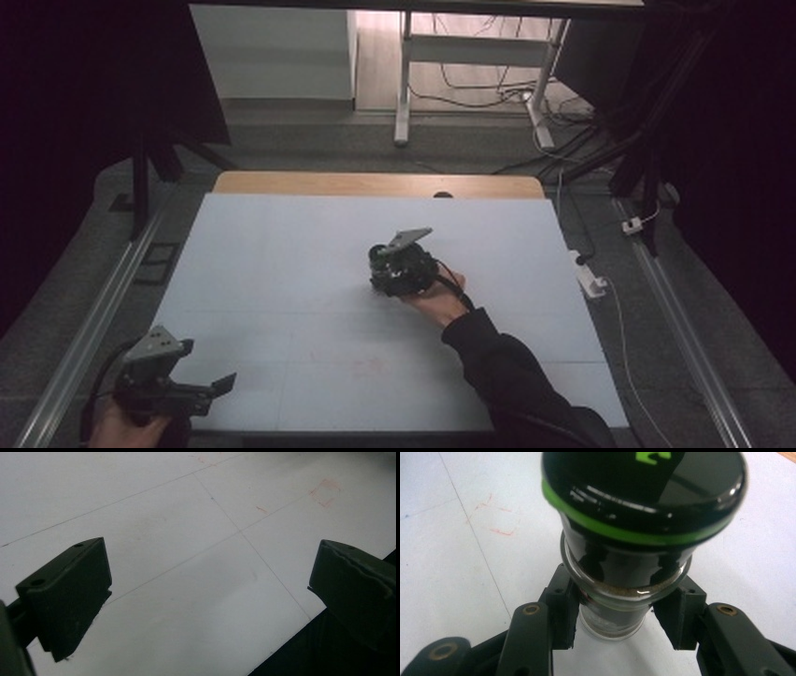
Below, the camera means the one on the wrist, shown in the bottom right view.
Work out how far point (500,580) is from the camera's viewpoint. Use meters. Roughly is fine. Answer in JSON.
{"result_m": 0.14}
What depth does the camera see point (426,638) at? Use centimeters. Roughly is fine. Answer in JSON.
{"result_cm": 12}
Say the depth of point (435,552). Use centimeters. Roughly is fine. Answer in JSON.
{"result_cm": 15}
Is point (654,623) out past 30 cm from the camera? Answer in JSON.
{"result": false}
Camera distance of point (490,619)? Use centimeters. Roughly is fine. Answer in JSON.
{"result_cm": 13}
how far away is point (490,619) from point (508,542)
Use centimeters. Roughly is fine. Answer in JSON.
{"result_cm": 6}
